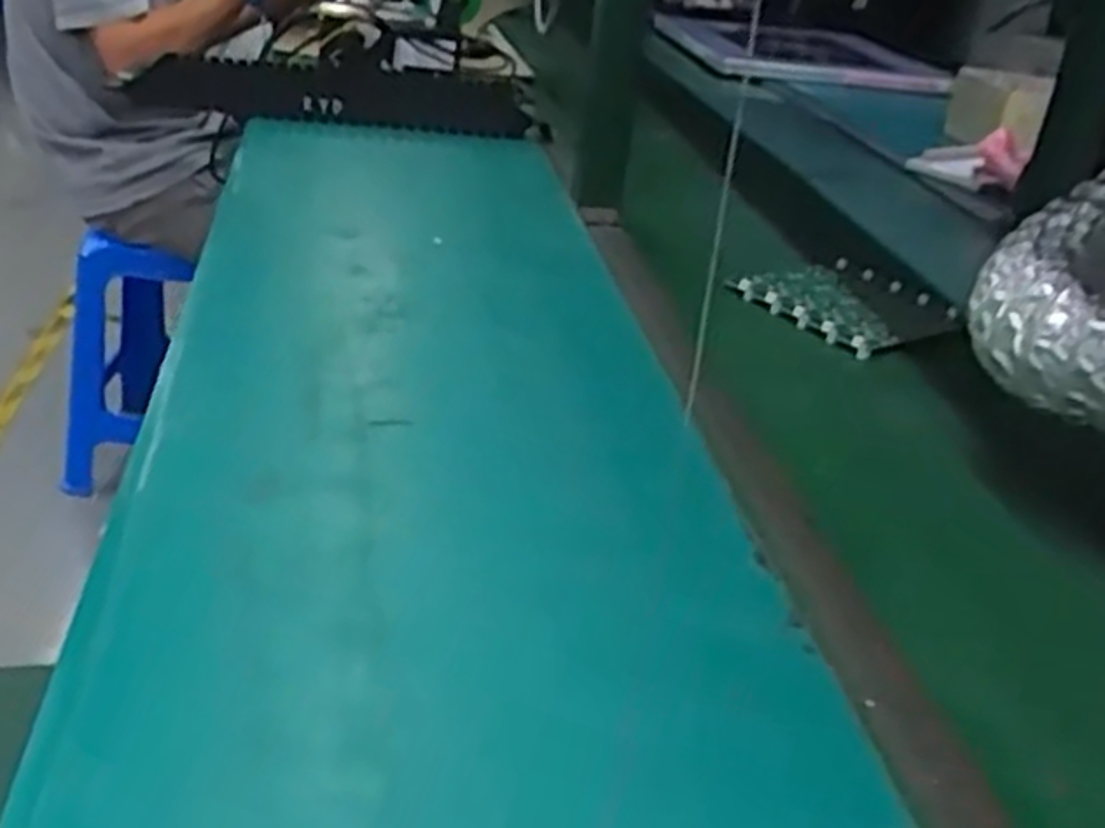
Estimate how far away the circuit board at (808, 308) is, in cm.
85.6
